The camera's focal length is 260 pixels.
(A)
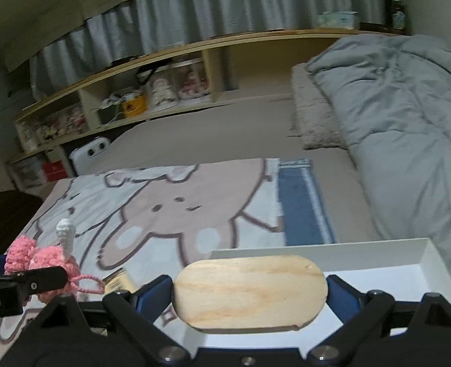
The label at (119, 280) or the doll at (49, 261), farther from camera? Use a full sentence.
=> Of the label at (119, 280) and the doll at (49, 261), the more remote from the camera is the label.
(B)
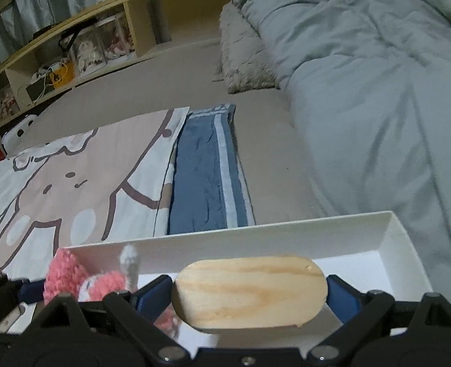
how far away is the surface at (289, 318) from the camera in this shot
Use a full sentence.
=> From the lens, the surface at (289, 318) is about 10.7 centimetres away.
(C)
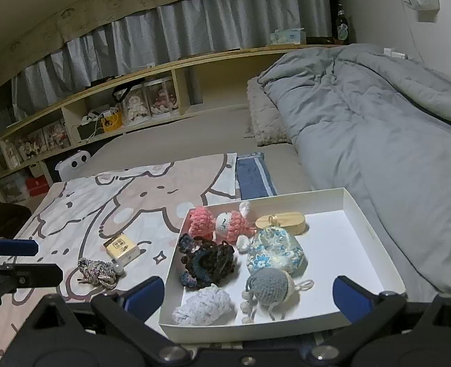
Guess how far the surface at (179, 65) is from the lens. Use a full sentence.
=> Seen from the camera, the surface at (179, 65) lies at a depth of 117.5 centimetres.
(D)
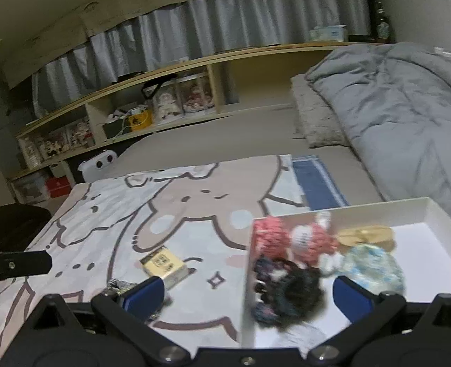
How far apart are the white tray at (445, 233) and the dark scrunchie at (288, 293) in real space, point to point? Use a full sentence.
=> The dark scrunchie at (288, 293) lies at a distance from the white tray at (445, 233) of about 27.7 centimetres.
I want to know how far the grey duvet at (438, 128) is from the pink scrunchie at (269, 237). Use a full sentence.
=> The actual distance between the grey duvet at (438, 128) and the pink scrunchie at (269, 237) is close to 43.7 centimetres.
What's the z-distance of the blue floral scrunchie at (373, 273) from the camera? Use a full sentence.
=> Measured from the camera, the blue floral scrunchie at (373, 273) is 26.6 centimetres away.
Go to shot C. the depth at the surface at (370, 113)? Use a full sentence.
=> The surface at (370, 113) sits 56.7 centimetres from the camera.
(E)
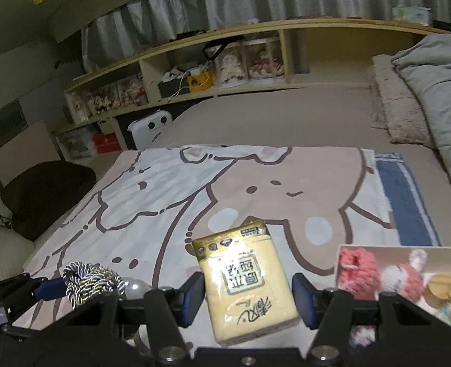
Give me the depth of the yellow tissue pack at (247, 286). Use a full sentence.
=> Looking through the camera, the yellow tissue pack at (247, 286) is about 12.6 centimetres away.
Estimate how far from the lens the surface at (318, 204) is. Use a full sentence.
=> The camera sees the surface at (318, 204) at a depth of 44.6 centimetres.
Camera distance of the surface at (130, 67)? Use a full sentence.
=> The image puts the surface at (130, 67) at a depth of 139.3 centimetres.
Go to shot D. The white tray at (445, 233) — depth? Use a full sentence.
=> The distance between the lens and the white tray at (445, 233) is 29.1 centimetres.
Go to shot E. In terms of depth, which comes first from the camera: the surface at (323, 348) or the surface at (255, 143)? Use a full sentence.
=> When the surface at (323, 348) and the surface at (255, 143) are compared by distance to the camera, the closer is the surface at (323, 348).
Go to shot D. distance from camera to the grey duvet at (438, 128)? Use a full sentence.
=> Along the camera's viewing axis, the grey duvet at (438, 128) is 40.5 centimetres out.
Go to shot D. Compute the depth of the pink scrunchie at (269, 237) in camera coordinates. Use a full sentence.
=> The range from the camera to the pink scrunchie at (269, 237) is 34.4 centimetres.
